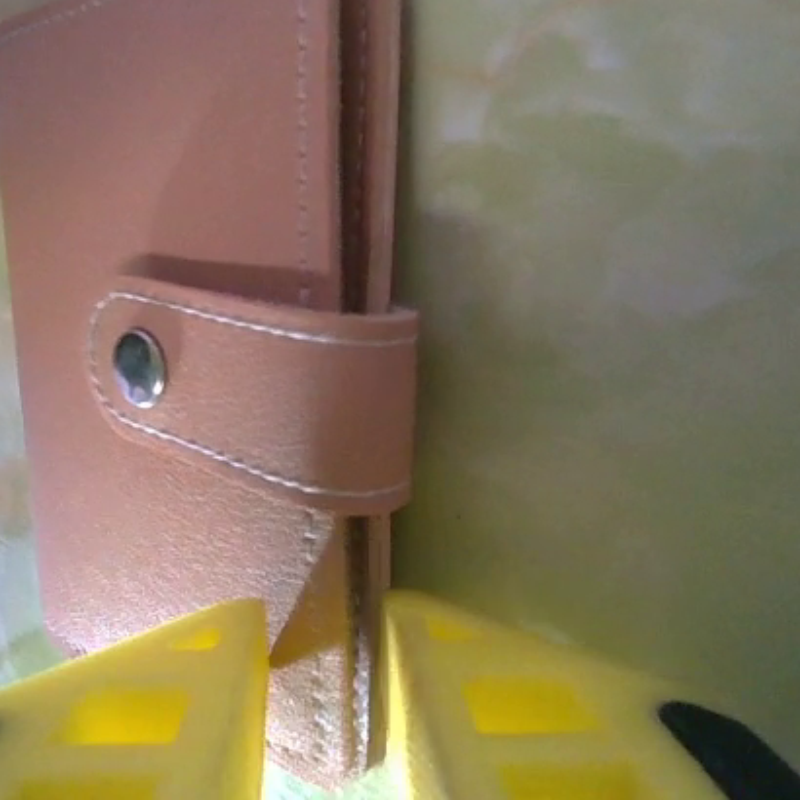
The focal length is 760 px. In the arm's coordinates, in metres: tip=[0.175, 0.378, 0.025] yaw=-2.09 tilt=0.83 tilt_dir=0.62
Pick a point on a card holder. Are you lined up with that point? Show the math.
Card holder: pixel (198, 106)
Spot straight below the gripper: (324, 630)
Gap right in the image ≈ -0.016 m
Gap up in the image ≈ 0.064 m
Image right, in the arm's axes = (cos(yaw), sin(yaw)) = (cos(-2.09), sin(-2.09)) = (-0.496, -0.868)
Image up, in the arm's axes = (-sin(yaw), cos(yaw)) = (0.868, -0.496)
Move = gap right * image right + gap up * image up = -0.016 * (-0.496, -0.868) + 0.064 * (0.868, -0.496) = (0.063, -0.018) m
New position = tip + move = (0.175, 0.378) + (0.063, -0.018) = (0.238, 0.360) m
Distance to move = sqrt(0.063^2 + (-0.018)^2) = 0.066 m
Lined up (within 0.02 m)? 0.066 >= 0.02, so no
